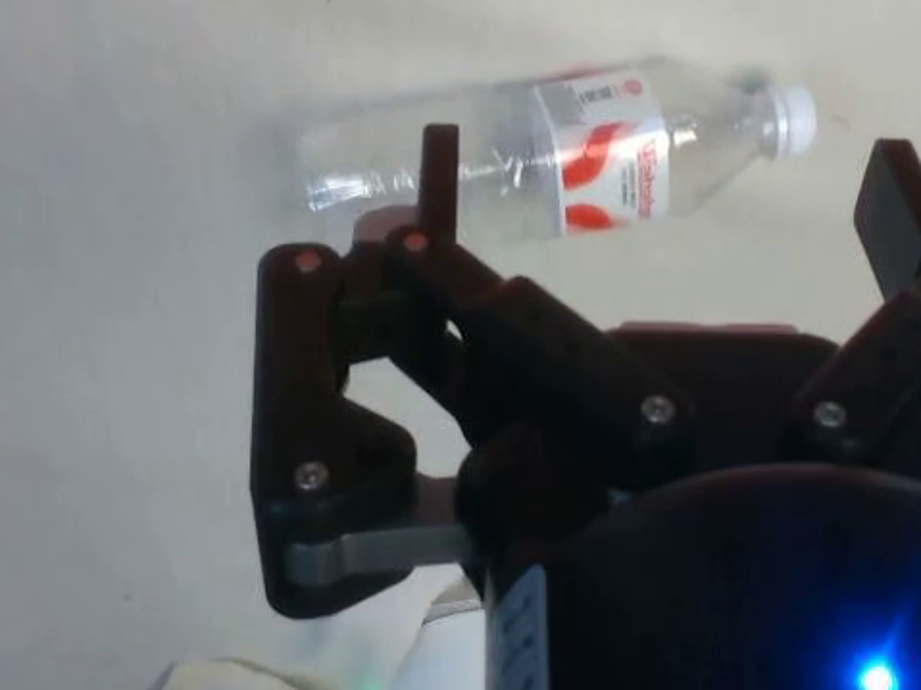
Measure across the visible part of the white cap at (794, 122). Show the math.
Actual size ≈ 3.0 cm
Opposite edges: (792, 88), (796, 157)
Size in pixels = √((796 - 792)² + (157 - 88)²) = 69 px
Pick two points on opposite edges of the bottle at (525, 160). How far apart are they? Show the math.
Actual size ≈ 22.4 cm
Opposite edges: (306, 197), (814, 113)
Size in pixels = √((814 - 306)² + (197 - 113)²) = 515 px
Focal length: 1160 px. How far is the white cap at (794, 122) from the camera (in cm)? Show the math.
Depth = focal length × actual size / size in pixels = 1160 × 3.0 / 69 = 50.4 cm
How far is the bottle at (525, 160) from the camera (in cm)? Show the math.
Depth = focal length × actual size / size in pixels = 1160 × 22.4 / 515 = 50.5 cm
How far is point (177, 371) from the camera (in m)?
0.620
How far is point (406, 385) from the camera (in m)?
0.660
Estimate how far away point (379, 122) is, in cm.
52.9
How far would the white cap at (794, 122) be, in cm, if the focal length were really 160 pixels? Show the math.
Depth = focal length × actual size / size in pixels = 160 × 3.0 / 69 = 7.0 cm
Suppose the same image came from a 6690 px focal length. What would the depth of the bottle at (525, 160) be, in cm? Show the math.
Depth = focal length × actual size / size in pixels = 6690 × 22.4 / 515 = 291.0 cm
